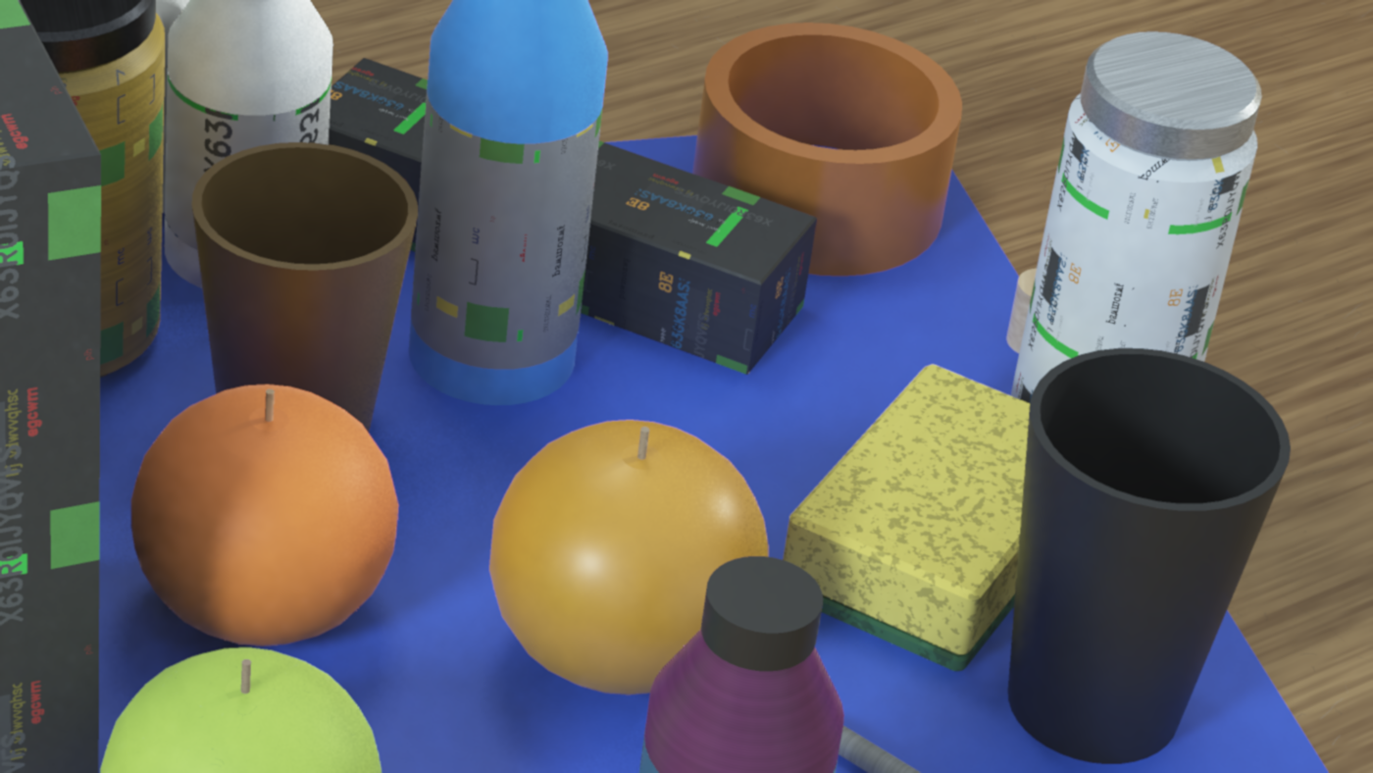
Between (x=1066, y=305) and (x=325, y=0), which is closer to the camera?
(x=1066, y=305)

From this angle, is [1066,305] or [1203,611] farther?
[1066,305]

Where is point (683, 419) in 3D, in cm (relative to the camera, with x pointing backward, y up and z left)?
(-114.1, -1.1, 0.1)

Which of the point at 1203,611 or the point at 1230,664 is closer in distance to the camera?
the point at 1203,611

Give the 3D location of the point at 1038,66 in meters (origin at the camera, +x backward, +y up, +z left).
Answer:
(-1.346, 0.126, -0.138)

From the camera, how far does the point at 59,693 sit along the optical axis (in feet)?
3.11

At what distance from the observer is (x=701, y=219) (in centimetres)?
116.6

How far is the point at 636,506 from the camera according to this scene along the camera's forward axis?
986 mm

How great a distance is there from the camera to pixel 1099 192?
1.07m

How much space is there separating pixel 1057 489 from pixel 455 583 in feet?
0.66

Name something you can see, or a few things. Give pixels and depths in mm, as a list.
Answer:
- jar [1143,203]: 1067 mm

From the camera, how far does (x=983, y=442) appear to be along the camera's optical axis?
1.09 meters

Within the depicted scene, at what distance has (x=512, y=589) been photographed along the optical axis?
99.9cm

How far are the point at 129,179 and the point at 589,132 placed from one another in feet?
0.48

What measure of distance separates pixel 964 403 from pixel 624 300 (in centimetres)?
13.1

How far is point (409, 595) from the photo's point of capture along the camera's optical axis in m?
1.06

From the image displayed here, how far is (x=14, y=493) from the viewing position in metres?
0.90

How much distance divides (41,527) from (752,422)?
30.4 centimetres
